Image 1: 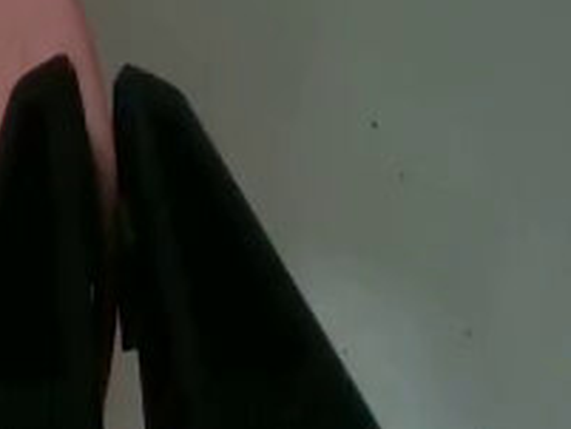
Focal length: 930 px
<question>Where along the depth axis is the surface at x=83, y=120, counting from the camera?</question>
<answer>4.1 in</answer>
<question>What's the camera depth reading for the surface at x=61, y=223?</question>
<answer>3.5 in</answer>
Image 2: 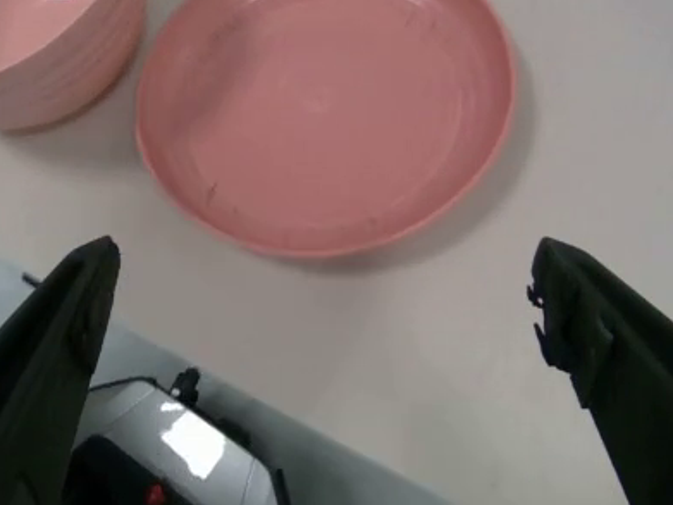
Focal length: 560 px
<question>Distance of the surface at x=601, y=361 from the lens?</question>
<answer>3.9 in</answer>
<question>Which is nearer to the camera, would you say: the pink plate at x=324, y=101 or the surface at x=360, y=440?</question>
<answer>The surface at x=360, y=440</answer>
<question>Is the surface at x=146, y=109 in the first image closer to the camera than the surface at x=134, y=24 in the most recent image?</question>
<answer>Yes</answer>
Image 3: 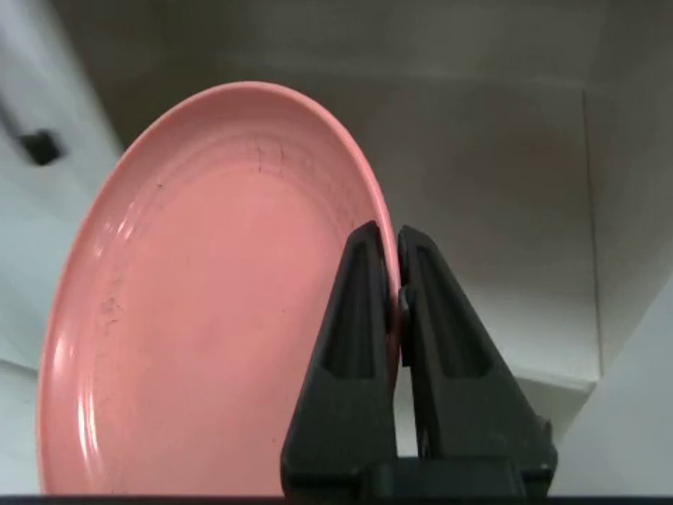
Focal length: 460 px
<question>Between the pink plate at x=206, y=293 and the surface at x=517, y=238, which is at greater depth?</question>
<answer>The surface at x=517, y=238</answer>
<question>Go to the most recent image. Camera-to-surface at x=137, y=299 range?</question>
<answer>7.1 in</answer>
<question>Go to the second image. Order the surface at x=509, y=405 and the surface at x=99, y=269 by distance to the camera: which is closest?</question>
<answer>The surface at x=99, y=269</answer>
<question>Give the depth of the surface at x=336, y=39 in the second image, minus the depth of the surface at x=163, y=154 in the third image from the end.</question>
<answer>7.2 in</answer>
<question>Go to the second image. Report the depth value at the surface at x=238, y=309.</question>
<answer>9.3 in</answer>
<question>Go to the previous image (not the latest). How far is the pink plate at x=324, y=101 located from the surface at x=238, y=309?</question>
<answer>4.3 in</answer>
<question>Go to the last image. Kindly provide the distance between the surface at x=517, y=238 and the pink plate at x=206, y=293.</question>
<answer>13.9 in</answer>
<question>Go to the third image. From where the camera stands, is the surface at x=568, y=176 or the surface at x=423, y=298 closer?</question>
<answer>The surface at x=423, y=298</answer>
